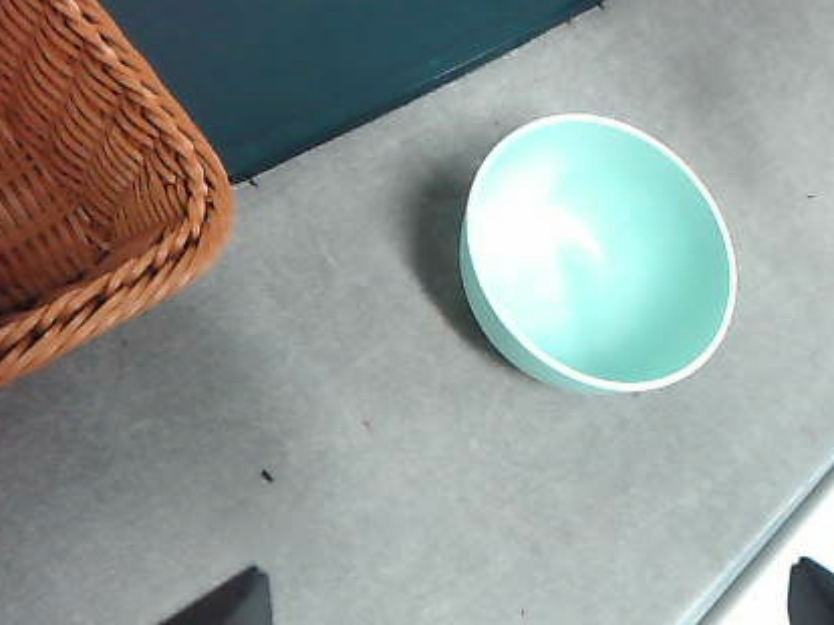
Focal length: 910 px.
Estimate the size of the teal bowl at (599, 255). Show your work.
True size ≈ 11.8 cm
Edges: (597, 115), (597, 392)
Apparent size = 392 - 115 = 277 px
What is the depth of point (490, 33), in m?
0.441
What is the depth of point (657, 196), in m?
0.404
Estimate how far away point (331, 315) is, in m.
0.371
